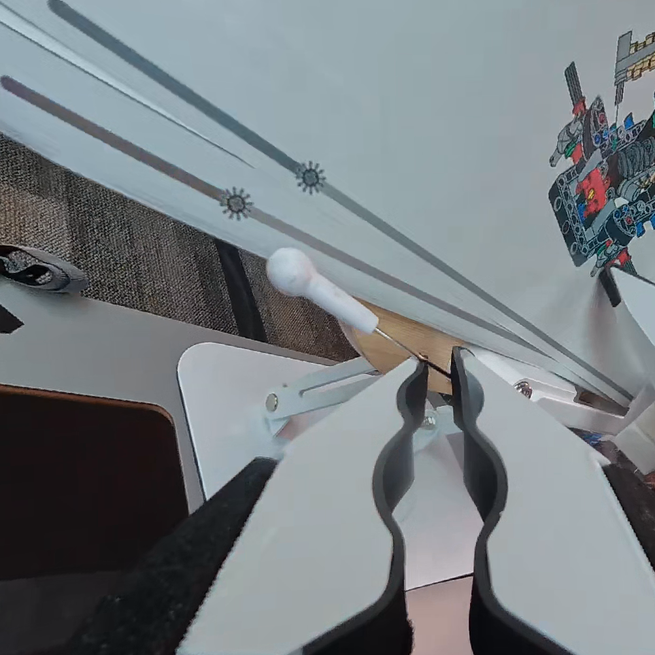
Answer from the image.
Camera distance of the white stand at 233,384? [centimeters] 32.7
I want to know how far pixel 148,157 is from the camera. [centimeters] 11.9
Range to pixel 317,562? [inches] 2.9
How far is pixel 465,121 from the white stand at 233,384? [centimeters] 23.0
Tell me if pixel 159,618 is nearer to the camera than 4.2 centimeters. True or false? False.
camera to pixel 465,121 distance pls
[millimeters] 130
